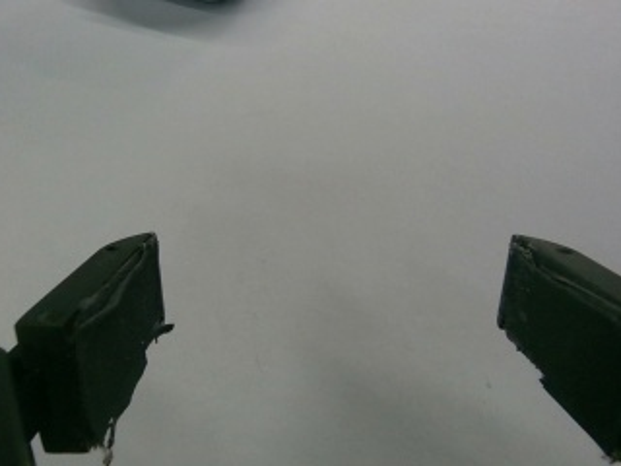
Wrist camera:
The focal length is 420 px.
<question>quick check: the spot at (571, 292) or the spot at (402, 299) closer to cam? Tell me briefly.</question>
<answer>The spot at (571, 292) is closer to the camera.</answer>
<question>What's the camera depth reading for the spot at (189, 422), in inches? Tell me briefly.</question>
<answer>5.2 inches or so.</answer>
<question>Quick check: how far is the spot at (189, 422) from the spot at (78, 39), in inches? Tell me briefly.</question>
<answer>I'd say 9.5 inches.</answer>
